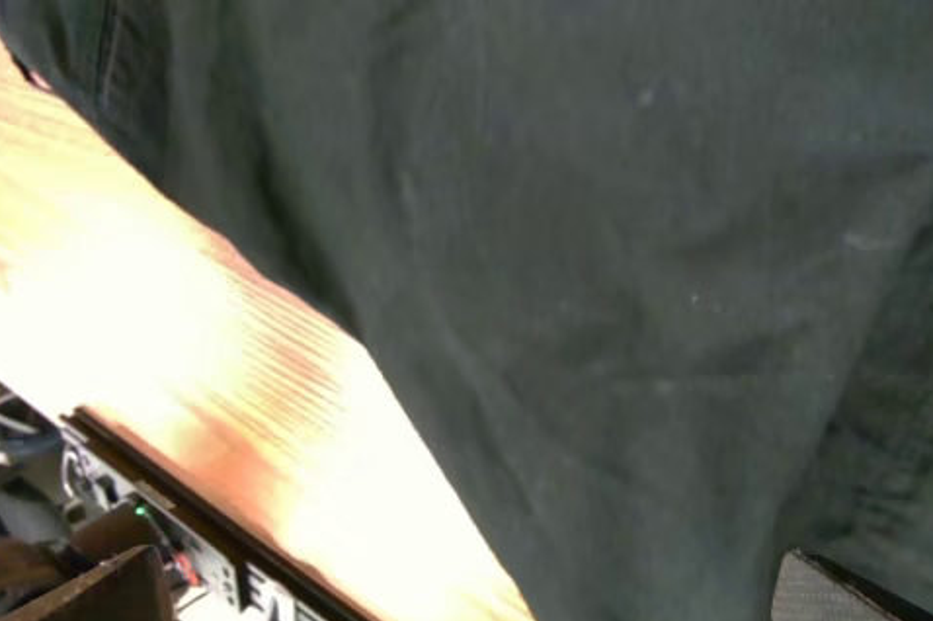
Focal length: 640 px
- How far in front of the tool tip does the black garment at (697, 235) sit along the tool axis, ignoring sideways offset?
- 107 mm
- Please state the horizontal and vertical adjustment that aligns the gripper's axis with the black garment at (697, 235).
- right 60 mm, up 26 mm
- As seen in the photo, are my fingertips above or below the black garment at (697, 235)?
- below
